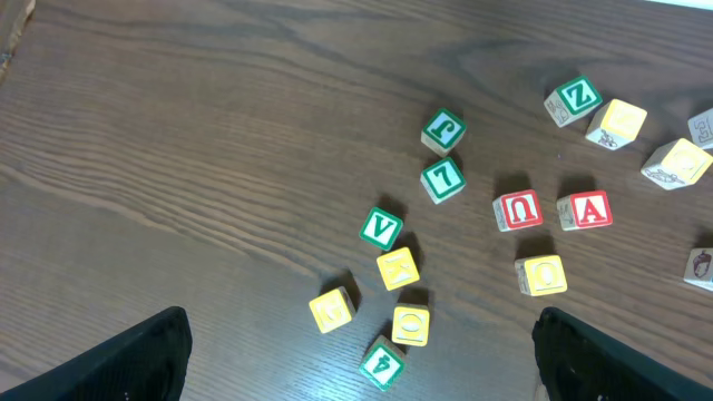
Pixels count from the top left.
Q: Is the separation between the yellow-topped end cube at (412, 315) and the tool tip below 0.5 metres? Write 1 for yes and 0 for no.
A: 1
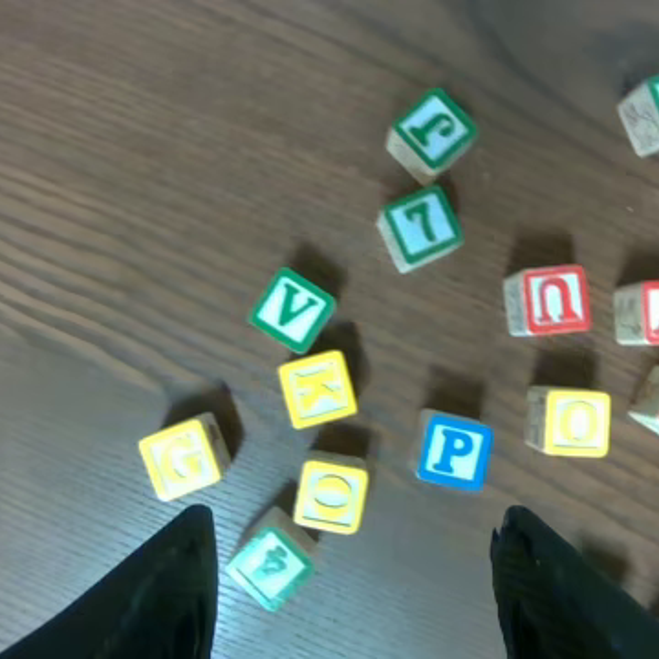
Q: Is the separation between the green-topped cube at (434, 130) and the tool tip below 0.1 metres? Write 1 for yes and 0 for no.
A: 0
